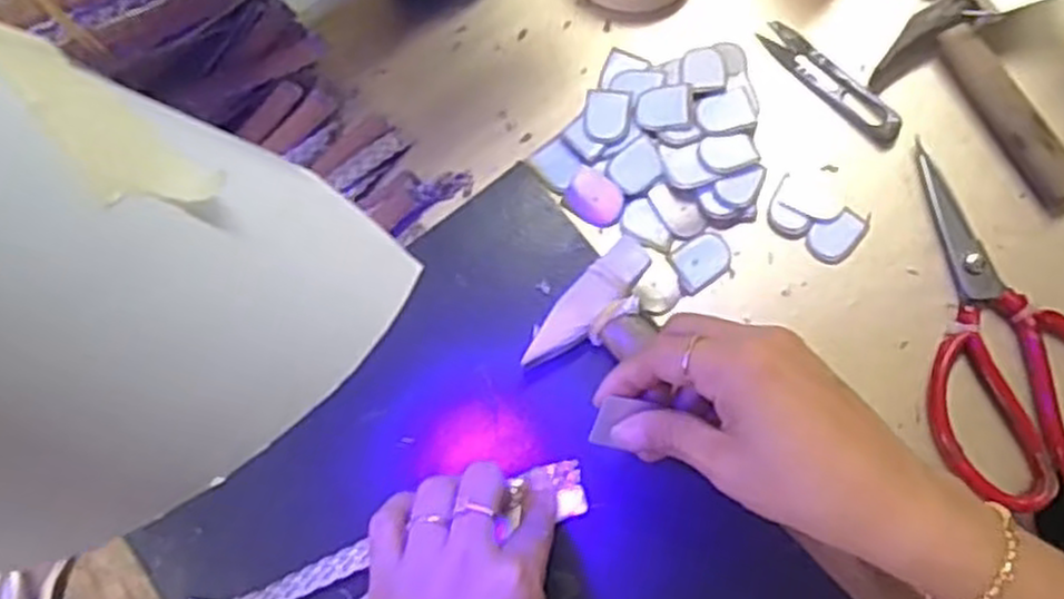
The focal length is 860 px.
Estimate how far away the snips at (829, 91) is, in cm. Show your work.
Endpoints: (760, 33), (895, 141)
Physical size: about 10.2 cm
Apparent size = sqrt((895 - 760)^2 + (141 - 33)^2) = 173 px
Distance = focal length * physical size / apparent size = 860 * 10.2 / 173 = 50.7 cm
